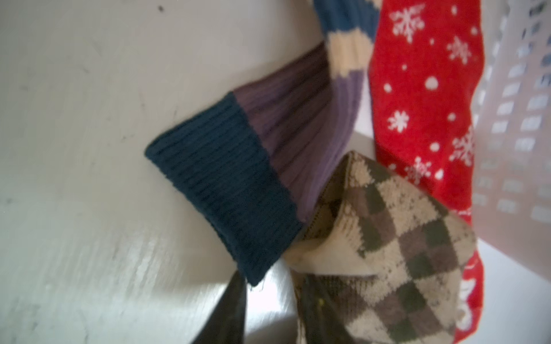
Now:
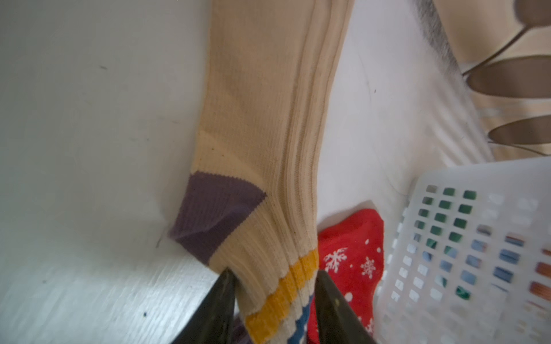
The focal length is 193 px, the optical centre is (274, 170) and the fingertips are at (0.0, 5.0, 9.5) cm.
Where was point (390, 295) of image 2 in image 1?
[495, 110]
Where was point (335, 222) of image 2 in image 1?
out of view
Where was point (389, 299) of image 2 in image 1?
[495, 117]
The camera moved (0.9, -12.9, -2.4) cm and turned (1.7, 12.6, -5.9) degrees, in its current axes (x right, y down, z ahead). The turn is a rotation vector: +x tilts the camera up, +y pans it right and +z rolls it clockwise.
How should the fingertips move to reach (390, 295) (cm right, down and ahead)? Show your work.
Same point in image 1: (495, 110)
Lens distortion: small
Corrected for the turn = (495, 110) rotated by (-1.7, -12.6, 5.9) degrees = (418, 143)
Disparity in y = 143 - 295 = -152 px
Pixels from centre = 143 - 170 = -27 px
Depth = (focal length * move down - pixels from centre * move ahead) / disparity = (193 * (-12.9) - (-27) * (-2.4)) / (-152) = (-2489.7 - 64.8) / (-152) = -2554.5 / (-152) = 16.8 cm
Right of the camera ~ 10.1 cm
Down from the camera ~ 10.2 cm
Offset = (right, down, depth) - fingertips = (10.1, 10.2, 16.8) - (0.0, 5.0, 9.5) = (10.1, 5.2, 7.3) cm
Is that point where the fingertips would close? no
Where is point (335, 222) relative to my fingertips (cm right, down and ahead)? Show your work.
Same point in image 1: out of view, so can't triangulate
Depth ~ 14.6 cm
Right of the camera ~ 4.7 cm
Down from the camera ~ 3.7 cm
Offset = (right, down, depth) - fingertips = (4.7, 3.7, 14.6) - (0.0, 5.0, 9.5) = (4.7, -1.3, 5.1) cm
Is that point where the fingertips would close? no
